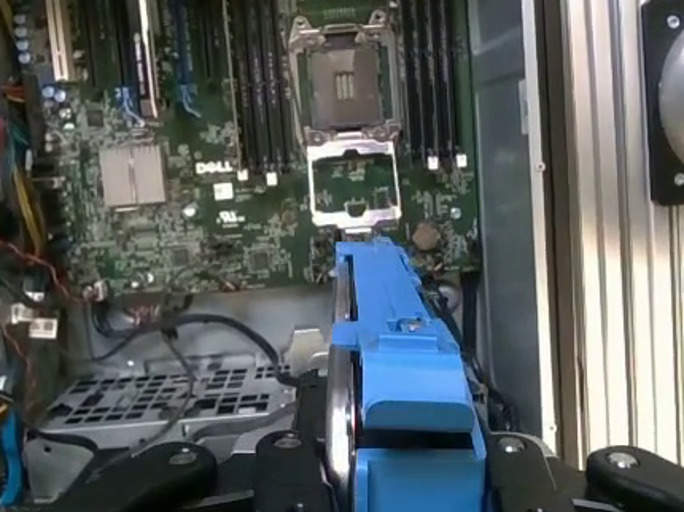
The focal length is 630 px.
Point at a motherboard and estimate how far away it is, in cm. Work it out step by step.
Location: (245, 56)
Edges: (38, 95), (469, 56)
Size in the image = √((469 − 38)² + (95 − 56)²) = 433 px
Actual size ≈ 31.5 cm
Distance = focal length × actual size / size in the image = 630 × 31.5 / 433 = 45.8 cm
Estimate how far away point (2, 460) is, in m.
0.390
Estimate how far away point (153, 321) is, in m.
0.489
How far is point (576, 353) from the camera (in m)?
0.336
